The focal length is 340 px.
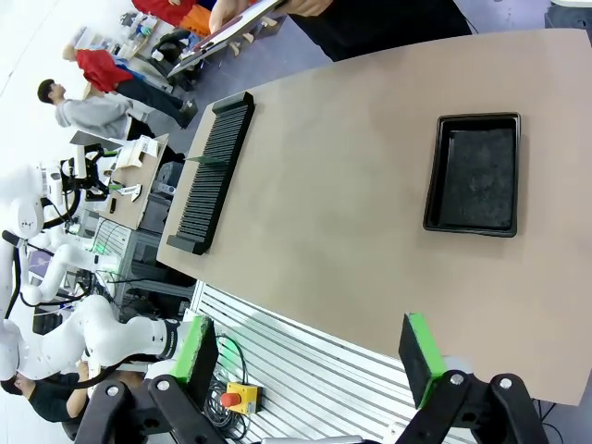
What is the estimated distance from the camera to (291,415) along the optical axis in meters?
0.723

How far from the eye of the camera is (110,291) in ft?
5.805

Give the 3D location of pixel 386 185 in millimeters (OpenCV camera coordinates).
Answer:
(153, -74, 556)

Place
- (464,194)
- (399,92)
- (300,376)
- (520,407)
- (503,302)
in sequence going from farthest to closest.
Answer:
(300,376) > (399,92) > (464,194) > (503,302) > (520,407)

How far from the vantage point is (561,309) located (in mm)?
316

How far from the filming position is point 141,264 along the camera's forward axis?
2.437 meters

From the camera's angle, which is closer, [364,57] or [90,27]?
[364,57]

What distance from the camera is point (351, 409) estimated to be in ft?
2.056

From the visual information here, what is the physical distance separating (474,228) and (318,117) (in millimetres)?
446

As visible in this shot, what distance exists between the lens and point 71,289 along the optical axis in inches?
89.16

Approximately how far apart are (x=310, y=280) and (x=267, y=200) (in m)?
0.238

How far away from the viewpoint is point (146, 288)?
1.924 m

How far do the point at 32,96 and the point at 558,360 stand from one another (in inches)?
210.06

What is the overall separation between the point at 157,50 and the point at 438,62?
3.523 metres

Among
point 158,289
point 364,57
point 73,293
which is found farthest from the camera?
point 73,293

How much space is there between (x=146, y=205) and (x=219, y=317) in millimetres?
1111

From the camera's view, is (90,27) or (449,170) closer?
(449,170)

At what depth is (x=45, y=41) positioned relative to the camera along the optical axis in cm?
313.8

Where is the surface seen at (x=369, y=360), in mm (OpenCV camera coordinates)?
(150, 272, 640)

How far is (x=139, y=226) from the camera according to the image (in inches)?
72.30

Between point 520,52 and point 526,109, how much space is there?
4.89 inches

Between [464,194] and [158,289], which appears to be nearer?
[464,194]

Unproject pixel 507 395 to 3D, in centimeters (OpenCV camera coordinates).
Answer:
(6.5, 5.1, 7.8)
